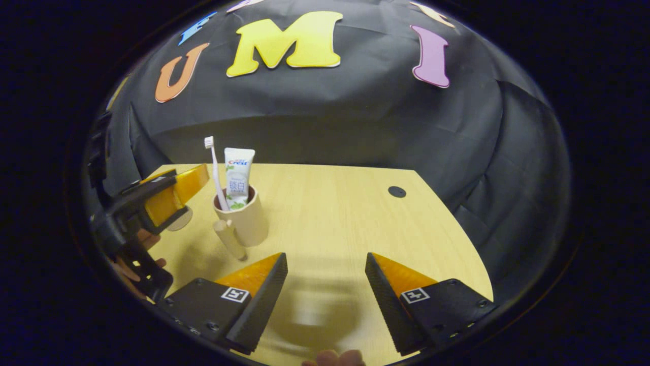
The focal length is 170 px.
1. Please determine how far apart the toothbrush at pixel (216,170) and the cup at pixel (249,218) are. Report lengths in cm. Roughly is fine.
11 cm
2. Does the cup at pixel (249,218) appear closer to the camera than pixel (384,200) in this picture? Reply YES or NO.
YES
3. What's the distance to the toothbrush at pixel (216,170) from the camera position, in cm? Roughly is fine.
22 cm
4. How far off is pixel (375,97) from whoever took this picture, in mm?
392 mm
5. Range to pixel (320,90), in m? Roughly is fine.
0.38 m
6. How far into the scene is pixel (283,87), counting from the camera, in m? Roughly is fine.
0.37 m
